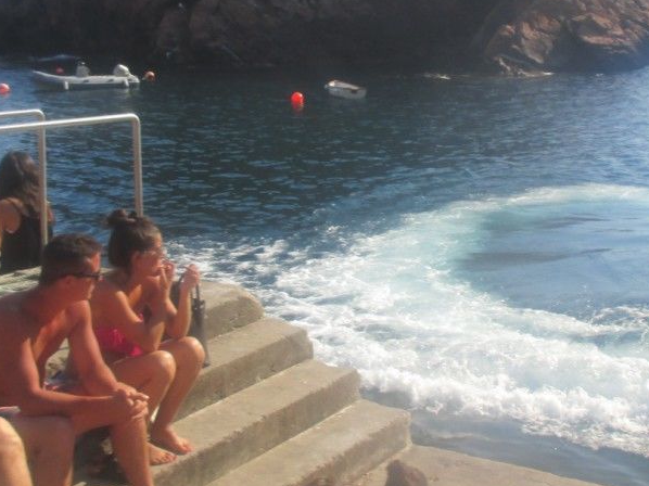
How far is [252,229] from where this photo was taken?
20.6m

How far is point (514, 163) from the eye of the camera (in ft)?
93.5

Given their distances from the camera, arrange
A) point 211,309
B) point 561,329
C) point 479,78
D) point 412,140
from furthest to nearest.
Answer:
1. point 479,78
2. point 412,140
3. point 561,329
4. point 211,309

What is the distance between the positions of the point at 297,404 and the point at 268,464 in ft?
1.74

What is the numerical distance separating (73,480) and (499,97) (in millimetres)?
43163

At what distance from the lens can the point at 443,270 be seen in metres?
16.4

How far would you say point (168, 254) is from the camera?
18.6 meters

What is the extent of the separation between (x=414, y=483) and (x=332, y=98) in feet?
141

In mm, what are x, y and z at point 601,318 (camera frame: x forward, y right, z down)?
(13563, 3696, 1010)

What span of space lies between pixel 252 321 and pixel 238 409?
105cm

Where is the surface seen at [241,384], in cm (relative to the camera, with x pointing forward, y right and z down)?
(691, -53, 92)

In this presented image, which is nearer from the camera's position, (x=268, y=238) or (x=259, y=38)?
(x=268, y=238)

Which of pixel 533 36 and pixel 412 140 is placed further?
pixel 533 36

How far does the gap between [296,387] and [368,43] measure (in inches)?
2383

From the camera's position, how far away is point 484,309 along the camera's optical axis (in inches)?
552

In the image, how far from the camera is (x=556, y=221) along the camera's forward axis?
20381mm

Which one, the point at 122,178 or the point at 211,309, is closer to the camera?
the point at 211,309

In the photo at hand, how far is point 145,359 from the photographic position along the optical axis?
559 cm

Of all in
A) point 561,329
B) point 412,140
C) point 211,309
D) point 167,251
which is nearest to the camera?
point 211,309

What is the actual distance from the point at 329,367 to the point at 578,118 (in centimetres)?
3394

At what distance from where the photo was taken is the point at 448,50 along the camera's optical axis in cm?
6569

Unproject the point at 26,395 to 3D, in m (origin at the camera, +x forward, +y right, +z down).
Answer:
(4.85, -1.33, 0.67)

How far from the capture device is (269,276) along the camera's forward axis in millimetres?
16690
